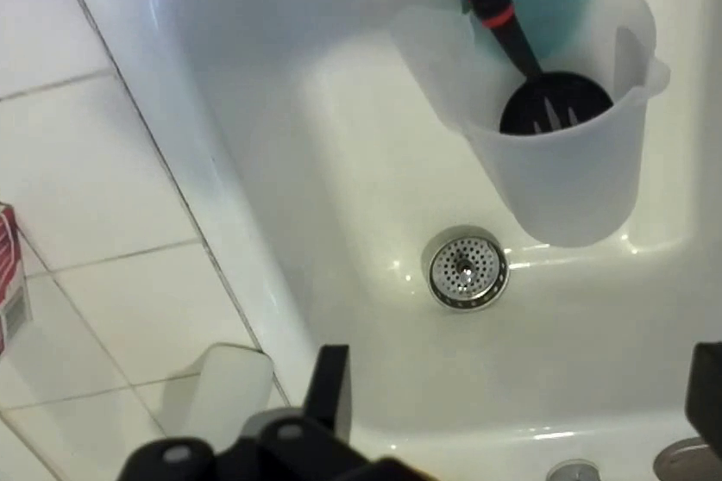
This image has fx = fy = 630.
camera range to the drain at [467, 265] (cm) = 63.6
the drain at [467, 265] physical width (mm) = 79
